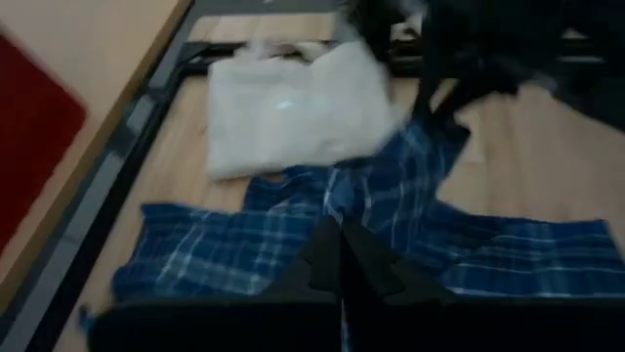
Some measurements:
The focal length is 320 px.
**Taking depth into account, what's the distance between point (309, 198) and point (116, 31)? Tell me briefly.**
Around 57 centimeters.

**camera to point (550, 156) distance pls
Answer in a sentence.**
Its depth is about 43 centimeters.

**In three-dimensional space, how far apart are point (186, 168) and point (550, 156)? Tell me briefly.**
Looks like 53 centimeters.

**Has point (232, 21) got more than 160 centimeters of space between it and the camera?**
No.

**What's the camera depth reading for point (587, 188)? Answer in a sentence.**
That's 40 centimeters.

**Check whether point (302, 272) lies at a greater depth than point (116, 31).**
No.

